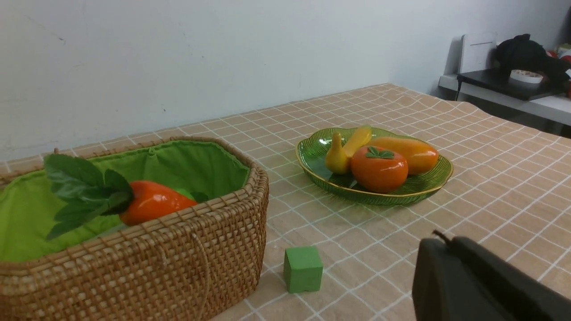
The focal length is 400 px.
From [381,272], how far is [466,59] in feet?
3.917

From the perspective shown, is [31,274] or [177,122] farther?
[177,122]

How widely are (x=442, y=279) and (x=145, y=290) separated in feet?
0.948

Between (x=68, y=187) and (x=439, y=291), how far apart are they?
299 mm

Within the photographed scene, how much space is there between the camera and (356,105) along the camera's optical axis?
3.558ft

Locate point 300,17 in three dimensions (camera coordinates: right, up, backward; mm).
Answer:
(28, 344, -935)

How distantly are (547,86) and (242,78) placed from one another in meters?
1.051

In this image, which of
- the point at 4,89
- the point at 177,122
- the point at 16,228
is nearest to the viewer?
the point at 16,228

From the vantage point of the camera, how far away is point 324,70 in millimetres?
1066

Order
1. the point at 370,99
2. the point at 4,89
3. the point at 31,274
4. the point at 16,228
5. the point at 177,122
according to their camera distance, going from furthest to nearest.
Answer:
the point at 370,99
the point at 177,122
the point at 4,89
the point at 16,228
the point at 31,274

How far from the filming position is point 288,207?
1.976 feet

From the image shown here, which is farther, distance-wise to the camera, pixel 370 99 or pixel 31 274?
pixel 370 99

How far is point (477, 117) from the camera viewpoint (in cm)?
106.9

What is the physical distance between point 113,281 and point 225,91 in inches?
25.20

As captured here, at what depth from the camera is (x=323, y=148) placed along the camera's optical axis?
74.3 centimetres

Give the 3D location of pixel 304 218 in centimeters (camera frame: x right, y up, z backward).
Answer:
(2.2, -7.7, -57.8)

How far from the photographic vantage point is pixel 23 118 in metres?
0.667

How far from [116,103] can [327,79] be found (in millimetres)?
553

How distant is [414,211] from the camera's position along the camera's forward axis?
617 millimetres

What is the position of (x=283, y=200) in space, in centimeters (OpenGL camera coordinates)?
(-0.8, -5.5, -61.9)

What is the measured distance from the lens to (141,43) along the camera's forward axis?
73.4 centimetres

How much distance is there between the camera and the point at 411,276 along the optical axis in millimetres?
483

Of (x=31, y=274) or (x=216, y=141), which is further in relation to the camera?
(x=216, y=141)
